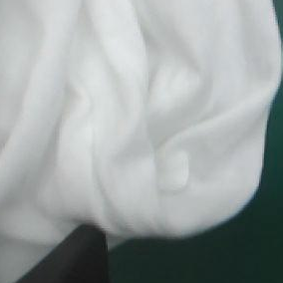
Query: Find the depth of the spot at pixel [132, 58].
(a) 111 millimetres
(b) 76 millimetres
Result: (a)
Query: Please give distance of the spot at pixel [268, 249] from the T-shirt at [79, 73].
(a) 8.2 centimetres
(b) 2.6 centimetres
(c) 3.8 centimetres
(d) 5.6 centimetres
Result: (a)
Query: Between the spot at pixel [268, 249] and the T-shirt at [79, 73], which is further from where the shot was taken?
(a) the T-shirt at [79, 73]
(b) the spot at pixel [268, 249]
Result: (b)
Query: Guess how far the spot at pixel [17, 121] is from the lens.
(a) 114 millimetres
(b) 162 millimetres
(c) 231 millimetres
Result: (a)
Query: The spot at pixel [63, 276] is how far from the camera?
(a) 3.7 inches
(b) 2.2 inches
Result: (a)
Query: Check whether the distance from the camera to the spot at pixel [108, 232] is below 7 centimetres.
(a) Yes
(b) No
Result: (b)
